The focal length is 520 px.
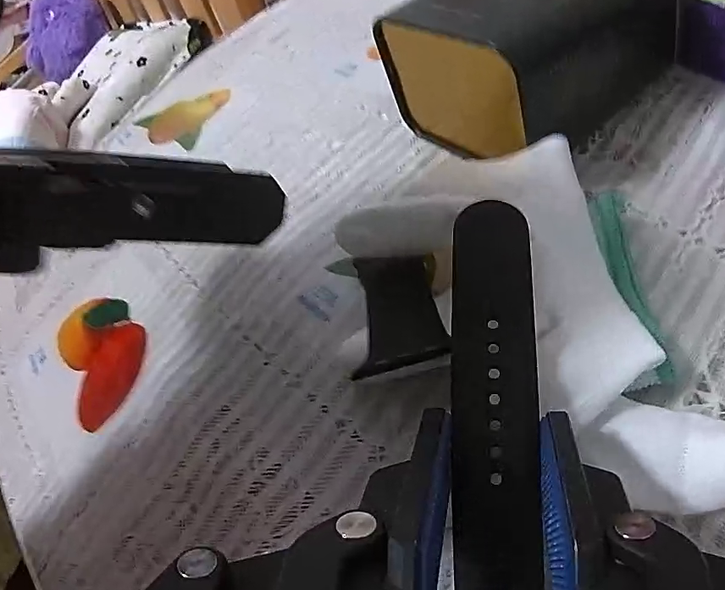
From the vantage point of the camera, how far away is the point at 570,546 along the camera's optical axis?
7.0cm

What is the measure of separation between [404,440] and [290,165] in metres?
0.16

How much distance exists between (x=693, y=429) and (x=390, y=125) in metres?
0.19

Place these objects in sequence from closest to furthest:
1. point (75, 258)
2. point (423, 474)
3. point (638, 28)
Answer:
point (423, 474) < point (638, 28) < point (75, 258)

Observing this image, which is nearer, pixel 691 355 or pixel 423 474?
pixel 423 474

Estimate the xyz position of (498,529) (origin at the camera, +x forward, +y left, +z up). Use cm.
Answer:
(10.3, -2.7, -5.1)

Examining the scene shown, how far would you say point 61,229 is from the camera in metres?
0.09

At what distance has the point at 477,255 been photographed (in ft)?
0.43

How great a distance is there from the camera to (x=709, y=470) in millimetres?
100

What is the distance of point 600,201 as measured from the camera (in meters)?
0.17

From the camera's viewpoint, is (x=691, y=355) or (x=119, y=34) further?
(x=119, y=34)

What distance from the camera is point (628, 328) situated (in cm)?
12.4

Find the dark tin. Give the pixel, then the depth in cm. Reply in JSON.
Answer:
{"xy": [536, 39], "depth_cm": 14.9}

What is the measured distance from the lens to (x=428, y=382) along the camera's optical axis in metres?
0.16

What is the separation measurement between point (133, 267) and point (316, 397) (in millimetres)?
142

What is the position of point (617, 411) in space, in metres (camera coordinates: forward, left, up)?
(0.119, -0.064, -0.030)

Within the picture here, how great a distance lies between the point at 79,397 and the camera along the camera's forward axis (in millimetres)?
215

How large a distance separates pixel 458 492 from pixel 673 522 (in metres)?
0.06
